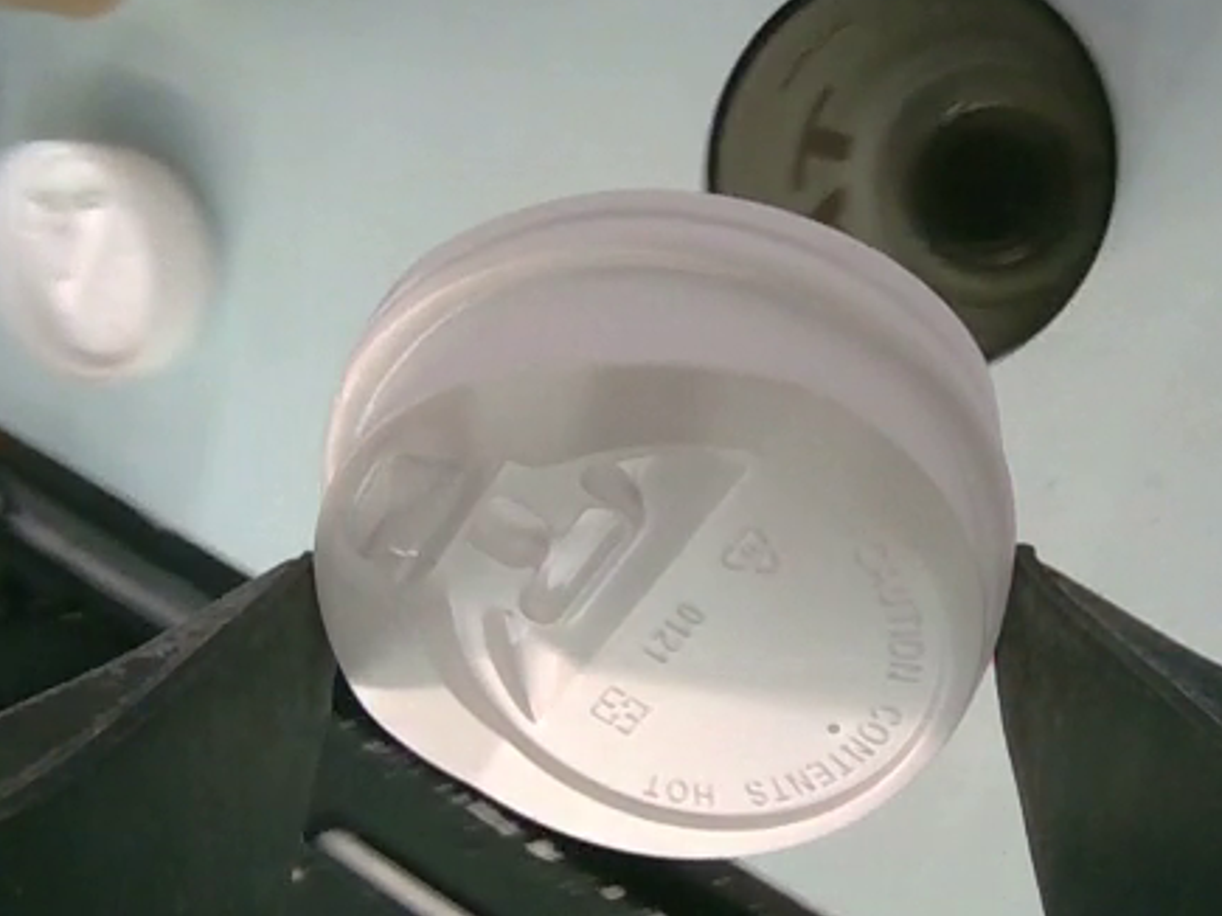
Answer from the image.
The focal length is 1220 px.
[request] open gripper how much for the white lid at (669, 507), in cm? Leave out the unit.
[reply] 7.8
[request] Depth estimate for the white lid at (669, 507), please. Report lengths in cm. Leave out the unit.
[reply] 13.0
